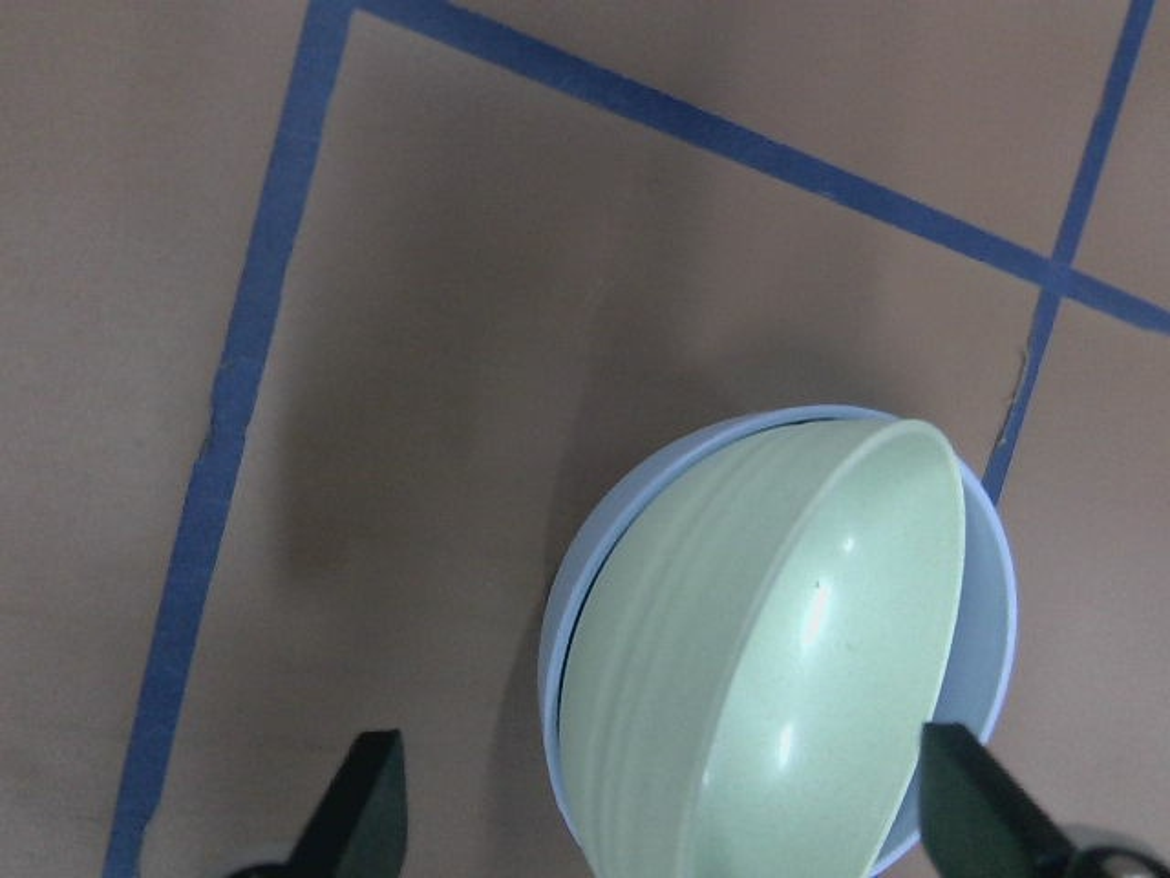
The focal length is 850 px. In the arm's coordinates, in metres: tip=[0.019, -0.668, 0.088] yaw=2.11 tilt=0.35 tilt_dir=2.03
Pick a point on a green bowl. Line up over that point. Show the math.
Green bowl: pixel (785, 661)
Spot straight below the gripper: (655, 746)
Offset right in the picture ≈ 0.073 m
Offset up in the picture ≈ -0.023 m, after correcting for the viewing angle (in raw pixels, the point is above the landing spot)
Picture right, in the arm's axes = (cos(yaw), sin(yaw)) = (cos(2.11), sin(2.11)) = (-0.513, 0.858)
Picture up, in the arm's axes = (-sin(yaw), cos(yaw)) = (-0.858, -0.513)
Move = offset right × picture right + offset up × picture up = 0.073 × (-0.513, 0.858) + (-0.023) × (-0.858, -0.513) = (-0.018, 0.074) m
Goal = tip + move = (0.019, -0.668) + (-0.018, 0.074) = (0.001, -0.594) m
Length of the move = √((-0.018)² + 0.074²) = 0.076 m
Lined up already (within 0.02 m)? 0.076 ≥ 0.02, so no
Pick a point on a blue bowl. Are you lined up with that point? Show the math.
Blue bowl: pixel (589, 582)
Spot straight below the gripper: (655, 746)
Offset right in the picture ≈ -0.001 m
Offset up in the picture ≈ 0.022 m
Picture right, in the arm's axes = (cos(yaw), sin(yaw)) = (cos(2.11), sin(2.11)) = (-0.513, 0.858)
Picture up, in the arm's axes = (-sin(yaw), cos(yaw)) = (-0.858, -0.513)
Move = offset right × picture right + offset up × picture up = -0.001 × (-0.513, 0.858) + 0.022 × (-0.858, -0.513) = (-0.018, -0.012) m
Goal = tip + move = (0.019, -0.668) + (-0.018, -0.012) = (0.001, -0.680) m
Length of the move = √((-0.018)² + (-0.012)²) = 0.022 m
Lined up (within 0.02 m)? 0.022 ≥ 0.02, so no
